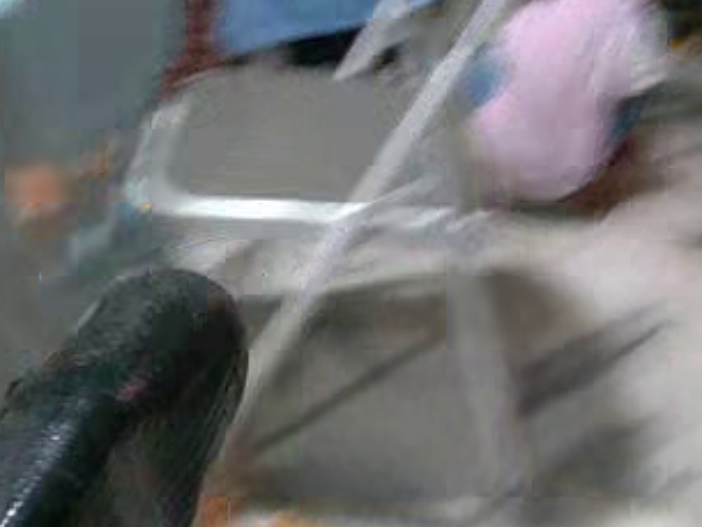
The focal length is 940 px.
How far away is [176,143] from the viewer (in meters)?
1.06

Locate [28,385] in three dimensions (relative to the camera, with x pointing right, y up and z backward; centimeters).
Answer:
(-2.5, -1.0, -7.6)

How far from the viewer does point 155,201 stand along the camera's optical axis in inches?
38.09

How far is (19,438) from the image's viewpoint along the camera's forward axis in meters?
0.07

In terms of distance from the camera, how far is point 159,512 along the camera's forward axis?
81 mm

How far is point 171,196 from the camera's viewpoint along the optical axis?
0.97 meters

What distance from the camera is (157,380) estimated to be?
0.08 meters

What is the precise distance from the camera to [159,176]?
100.6 cm

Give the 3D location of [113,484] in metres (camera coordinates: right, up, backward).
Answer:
(-0.018, -0.017, -0.071)

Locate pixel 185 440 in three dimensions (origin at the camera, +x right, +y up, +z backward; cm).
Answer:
(-1.5, -1.6, -8.6)

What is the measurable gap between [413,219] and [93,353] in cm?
88.5

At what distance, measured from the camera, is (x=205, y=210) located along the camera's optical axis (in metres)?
0.95

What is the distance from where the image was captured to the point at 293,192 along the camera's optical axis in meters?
0.98
